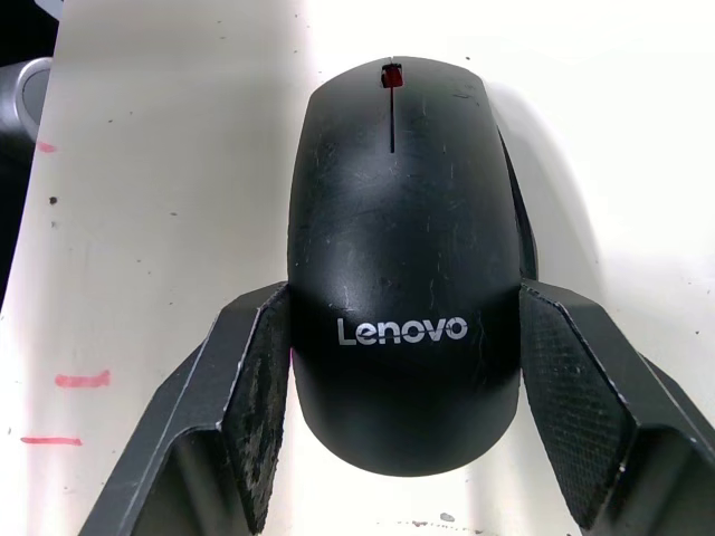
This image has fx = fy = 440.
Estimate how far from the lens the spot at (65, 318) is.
168 mm.

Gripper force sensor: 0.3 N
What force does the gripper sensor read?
The gripper force sensor reads 0.3 N.

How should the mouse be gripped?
Gently, by its sides

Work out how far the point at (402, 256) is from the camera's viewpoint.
90 mm.

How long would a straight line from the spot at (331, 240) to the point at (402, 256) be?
16 mm.

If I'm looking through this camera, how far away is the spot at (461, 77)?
119 mm.

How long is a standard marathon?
About 42.2 kilometres

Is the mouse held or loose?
Held between the gripper's jaws

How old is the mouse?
Can't tell from a photo

